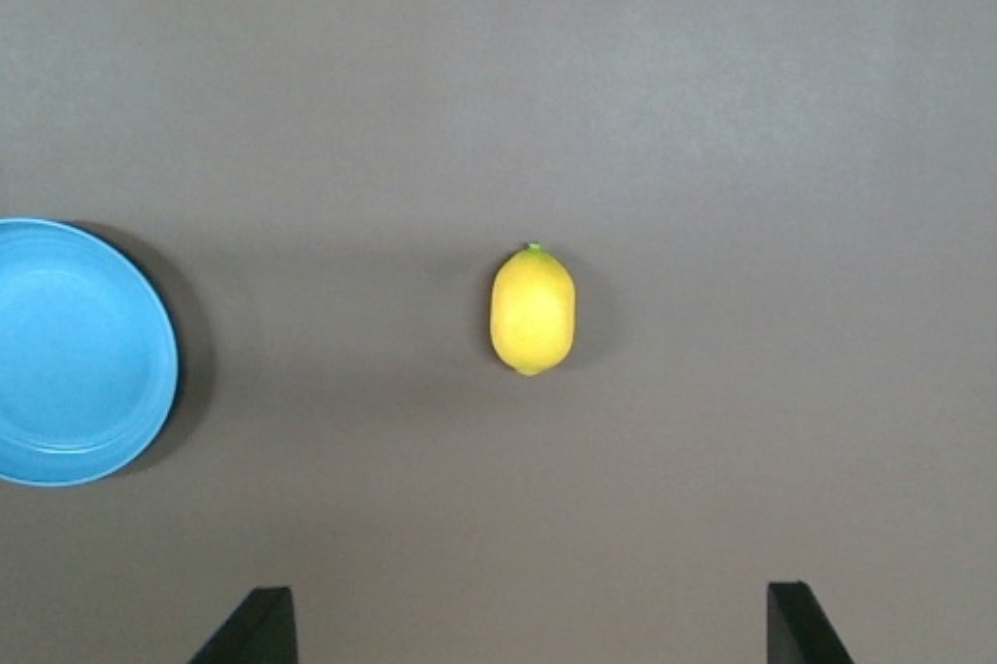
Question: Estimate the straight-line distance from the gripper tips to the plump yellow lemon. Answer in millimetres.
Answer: 379 mm.

